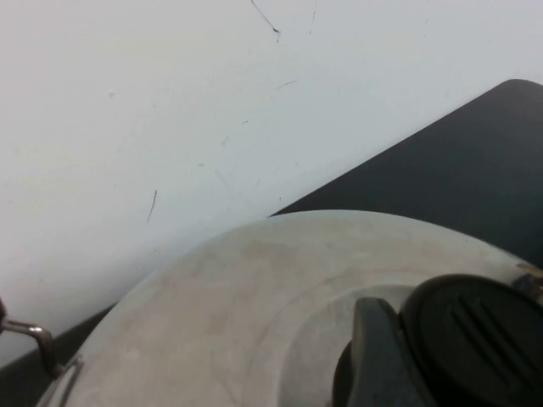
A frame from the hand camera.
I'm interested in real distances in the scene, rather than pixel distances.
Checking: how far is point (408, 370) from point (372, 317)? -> 0.02 m.
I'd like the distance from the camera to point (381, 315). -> 0.10 m.
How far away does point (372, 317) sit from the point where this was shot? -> 0.10 m.
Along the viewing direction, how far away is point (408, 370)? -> 0.08 m.
